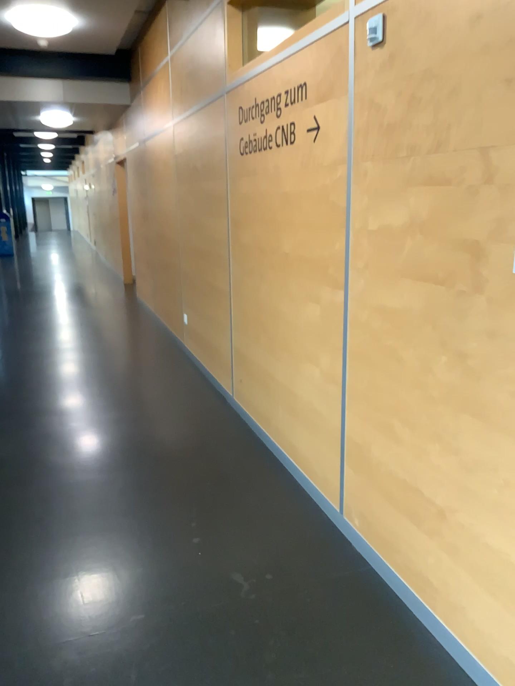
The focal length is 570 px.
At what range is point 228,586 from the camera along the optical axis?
85.6 inches

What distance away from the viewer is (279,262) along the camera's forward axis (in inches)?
117

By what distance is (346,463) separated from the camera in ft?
8.03

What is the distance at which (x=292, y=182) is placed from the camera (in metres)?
2.72

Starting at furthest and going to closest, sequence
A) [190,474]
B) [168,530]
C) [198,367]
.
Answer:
[198,367] > [190,474] > [168,530]

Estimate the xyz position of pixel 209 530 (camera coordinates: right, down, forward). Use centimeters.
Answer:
(-21, 86, 254)

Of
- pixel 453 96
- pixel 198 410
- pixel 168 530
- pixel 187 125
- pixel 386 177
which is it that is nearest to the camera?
pixel 453 96

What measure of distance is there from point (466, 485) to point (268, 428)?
1.80 m

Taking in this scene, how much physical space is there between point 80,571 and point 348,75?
2168mm

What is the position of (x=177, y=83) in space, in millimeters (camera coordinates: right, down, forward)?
(-660, -2102, 4777)

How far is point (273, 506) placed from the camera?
8.97ft

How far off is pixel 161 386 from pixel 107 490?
1639 mm

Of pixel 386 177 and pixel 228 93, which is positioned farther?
pixel 228 93

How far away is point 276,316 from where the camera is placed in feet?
10.1

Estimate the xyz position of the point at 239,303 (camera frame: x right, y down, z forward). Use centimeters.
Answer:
(-11, -21, 370)

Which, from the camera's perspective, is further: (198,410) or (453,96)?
(198,410)

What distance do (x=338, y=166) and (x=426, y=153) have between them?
22.5 inches

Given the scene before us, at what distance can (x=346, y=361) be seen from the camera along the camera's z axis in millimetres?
2359

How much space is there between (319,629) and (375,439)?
0.69 m

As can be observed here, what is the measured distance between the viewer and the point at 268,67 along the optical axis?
279 cm

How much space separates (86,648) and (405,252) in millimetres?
1670

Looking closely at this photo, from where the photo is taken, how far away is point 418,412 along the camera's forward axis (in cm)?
190

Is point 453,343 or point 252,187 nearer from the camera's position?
point 453,343
